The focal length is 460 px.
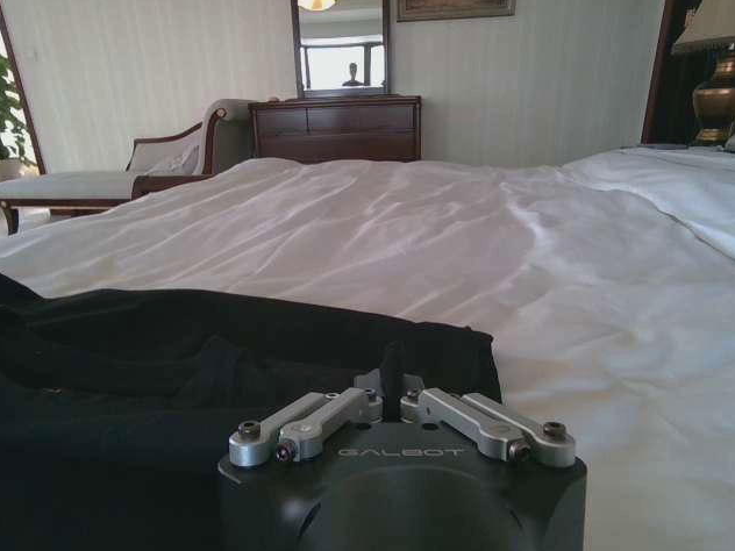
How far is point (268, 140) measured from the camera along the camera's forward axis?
3141 millimetres

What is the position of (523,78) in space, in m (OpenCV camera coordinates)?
(1.106, -1.396, 3.237)

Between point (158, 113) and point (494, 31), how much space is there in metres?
2.626

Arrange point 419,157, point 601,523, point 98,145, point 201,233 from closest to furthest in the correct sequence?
point 601,523
point 201,233
point 419,157
point 98,145

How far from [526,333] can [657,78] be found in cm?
342.2

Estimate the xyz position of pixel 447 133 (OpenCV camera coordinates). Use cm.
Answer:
(59.6, -106.7, 343.4)

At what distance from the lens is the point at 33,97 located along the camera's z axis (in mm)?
3700

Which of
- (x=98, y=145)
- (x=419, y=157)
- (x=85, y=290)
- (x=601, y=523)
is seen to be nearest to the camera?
(x=601, y=523)

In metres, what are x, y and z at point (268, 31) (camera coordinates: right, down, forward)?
(-0.729, -1.787, 3.338)

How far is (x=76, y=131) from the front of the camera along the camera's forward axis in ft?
12.333

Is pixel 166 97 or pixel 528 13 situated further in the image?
pixel 166 97

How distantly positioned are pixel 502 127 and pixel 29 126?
386.6 centimetres

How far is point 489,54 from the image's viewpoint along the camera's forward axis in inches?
126.61

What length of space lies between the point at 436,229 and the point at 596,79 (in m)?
3.148

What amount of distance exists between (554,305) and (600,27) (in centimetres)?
339.2

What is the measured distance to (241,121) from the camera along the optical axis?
3131 millimetres

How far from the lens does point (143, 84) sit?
3.574 meters

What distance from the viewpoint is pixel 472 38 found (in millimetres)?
3198

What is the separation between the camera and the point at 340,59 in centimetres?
332.7

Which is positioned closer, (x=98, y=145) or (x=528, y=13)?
(x=528, y=13)

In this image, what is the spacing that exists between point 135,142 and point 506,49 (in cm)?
293.0

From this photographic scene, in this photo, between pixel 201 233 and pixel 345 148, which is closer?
pixel 201 233

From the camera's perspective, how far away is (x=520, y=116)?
332.7 centimetres
